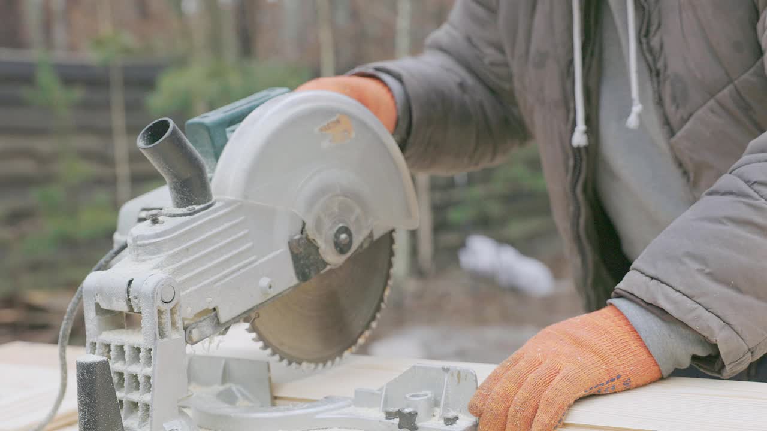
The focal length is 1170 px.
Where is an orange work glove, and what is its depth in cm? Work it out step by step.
Pixel: (564, 371)
Edge pixels: (473, 414), (639, 337)
Apparent size = sqrt((639 - 473)^2 + (414 - 337)^2) = 183 px
Real size: about 16.5 cm
Distance from the camera = focal length * real size / apparent size = 1170 * 16.5 / 183 = 105.5 cm
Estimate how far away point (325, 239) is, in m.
1.195
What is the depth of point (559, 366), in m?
1.048
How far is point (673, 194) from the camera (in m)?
1.321
